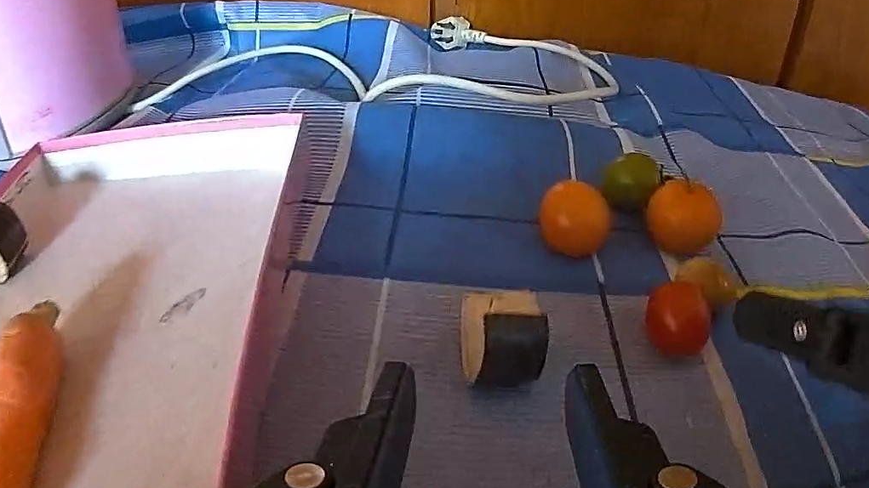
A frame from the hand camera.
(1) What is the true 3D distance from the small orange fruit near x=574, y=212 to the pink tray near x=158, y=232? Round it.
Solution: 8 inches
(2) Is the small orange fruit near x=574, y=212's width under 0.6 inches?
Solution: No
